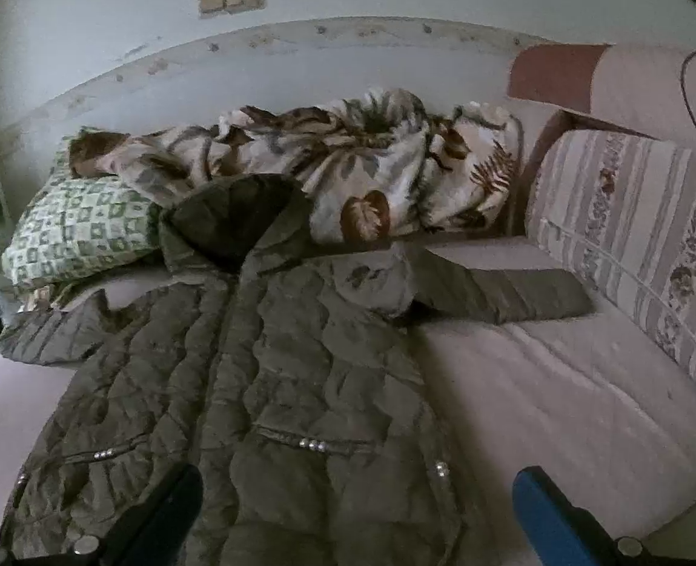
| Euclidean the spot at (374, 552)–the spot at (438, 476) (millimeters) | 92 |
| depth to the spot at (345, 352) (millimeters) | 473 |
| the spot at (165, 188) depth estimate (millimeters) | 731 |
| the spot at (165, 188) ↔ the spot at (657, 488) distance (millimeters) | 978 |
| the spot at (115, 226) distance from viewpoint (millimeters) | 695 |
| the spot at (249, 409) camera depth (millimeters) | 394 |
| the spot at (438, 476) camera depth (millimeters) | 291 |
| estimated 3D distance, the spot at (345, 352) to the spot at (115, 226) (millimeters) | 591 |
